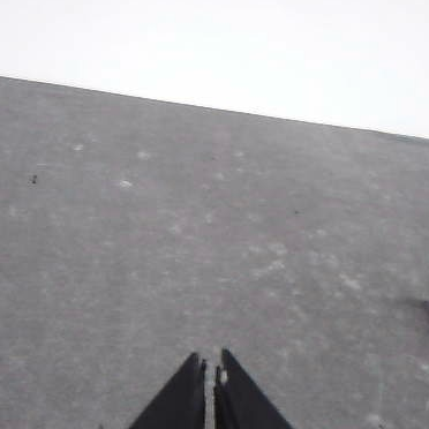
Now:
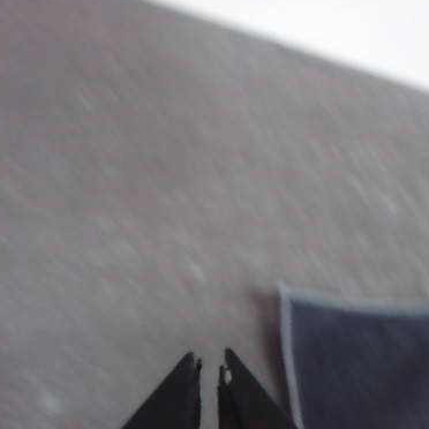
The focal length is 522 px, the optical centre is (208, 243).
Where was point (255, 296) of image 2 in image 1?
[416, 302]
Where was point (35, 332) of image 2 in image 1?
[214, 322]
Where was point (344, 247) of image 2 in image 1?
out of view
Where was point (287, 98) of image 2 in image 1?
[402, 167]
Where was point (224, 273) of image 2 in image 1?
[380, 285]
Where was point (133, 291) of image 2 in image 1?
[295, 296]
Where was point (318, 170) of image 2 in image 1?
out of view
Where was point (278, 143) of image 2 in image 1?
[403, 196]
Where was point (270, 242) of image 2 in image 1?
[419, 263]
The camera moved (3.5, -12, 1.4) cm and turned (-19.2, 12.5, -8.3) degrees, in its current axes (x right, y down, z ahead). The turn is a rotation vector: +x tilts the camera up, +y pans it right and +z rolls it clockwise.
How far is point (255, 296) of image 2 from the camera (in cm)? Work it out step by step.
In image 1: (416, 302)
Lens distortion: small
Without the rotation = (416, 302) rotated by (19.2, -12.5, 8.3) degrees = (296, 147)
Parallax in y = 147 - 296 = -149 px
Pixels from centre = 147 - 243 = -96 px
Depth = (focal length * move down - pixels from centre * move ahead) / parallax = (522 * (-12) - (-96) * 1.4) / (-149) = (-6264 - (-134.4)) / (-149) = -6129.6 / (-149) = 41.1 cm
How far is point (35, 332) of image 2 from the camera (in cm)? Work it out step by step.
In image 1: (214, 322)
Lens distortion: small
Without the rotation = (214, 322) rotated by (19.2, -12.5, 8.3) degrees = (99, 137)
Parallax in y = 137 - 332 = -195 px
Pixels from centre = 137 - 243 = -106 px
Depth = (focal length * move down - pixels from centre * move ahead) / parallax = (522 * (-12) - (-106) * 1.4) / (-195) = (-6264 - (-148.4)) / (-195) = -6115.6 / (-195) = 31.4 cm
